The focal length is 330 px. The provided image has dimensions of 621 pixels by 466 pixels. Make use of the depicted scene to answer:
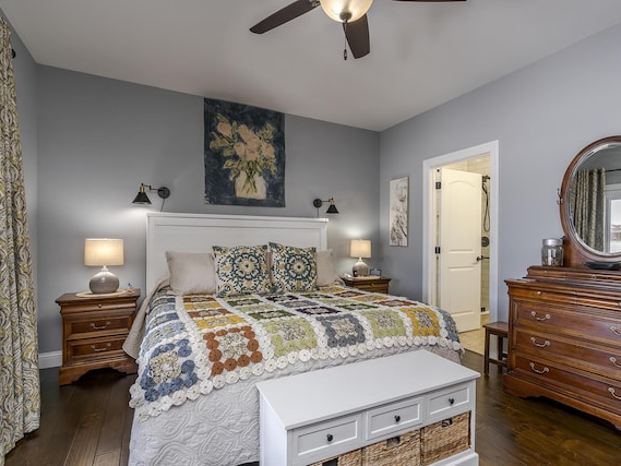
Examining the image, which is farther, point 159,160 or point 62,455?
point 159,160

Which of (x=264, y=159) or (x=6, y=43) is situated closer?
(x=6, y=43)

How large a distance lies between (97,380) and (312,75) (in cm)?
329

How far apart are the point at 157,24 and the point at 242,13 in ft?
2.15

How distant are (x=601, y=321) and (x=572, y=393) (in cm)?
52

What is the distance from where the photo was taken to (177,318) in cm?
202

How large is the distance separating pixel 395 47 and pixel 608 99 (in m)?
1.60

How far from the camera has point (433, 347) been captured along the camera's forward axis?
229 cm

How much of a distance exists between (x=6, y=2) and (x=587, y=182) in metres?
4.31

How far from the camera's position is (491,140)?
10.6 ft

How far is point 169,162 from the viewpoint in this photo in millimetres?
3498

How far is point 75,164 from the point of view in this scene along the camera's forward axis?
3.14 meters

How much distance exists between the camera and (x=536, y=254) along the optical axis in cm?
285

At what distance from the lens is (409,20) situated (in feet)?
7.66

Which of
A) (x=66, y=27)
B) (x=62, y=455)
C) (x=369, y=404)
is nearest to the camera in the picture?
(x=369, y=404)

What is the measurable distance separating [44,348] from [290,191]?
114 inches

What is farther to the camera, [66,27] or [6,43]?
[66,27]

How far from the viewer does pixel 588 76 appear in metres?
2.53

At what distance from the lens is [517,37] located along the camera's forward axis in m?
2.53

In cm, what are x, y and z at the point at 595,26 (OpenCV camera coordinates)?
(207, -150, 241)

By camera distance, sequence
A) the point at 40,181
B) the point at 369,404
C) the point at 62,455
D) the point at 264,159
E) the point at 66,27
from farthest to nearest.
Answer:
the point at 264,159
the point at 40,181
the point at 66,27
the point at 62,455
the point at 369,404

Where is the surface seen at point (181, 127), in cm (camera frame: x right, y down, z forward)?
(-138, -113, 355)

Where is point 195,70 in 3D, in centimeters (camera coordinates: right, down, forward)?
(-106, -151, 308)
